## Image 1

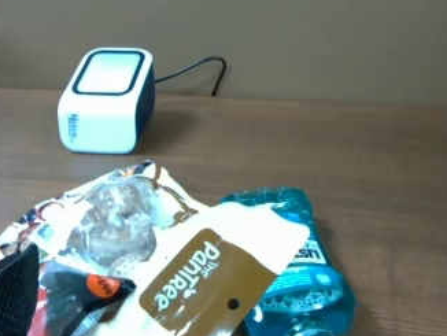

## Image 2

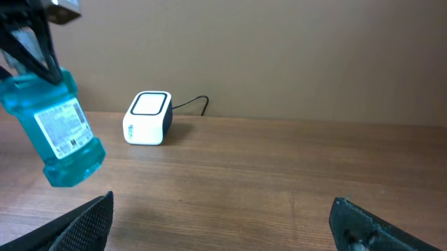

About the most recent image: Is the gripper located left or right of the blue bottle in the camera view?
Right
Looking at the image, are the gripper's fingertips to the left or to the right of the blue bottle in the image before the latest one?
Left
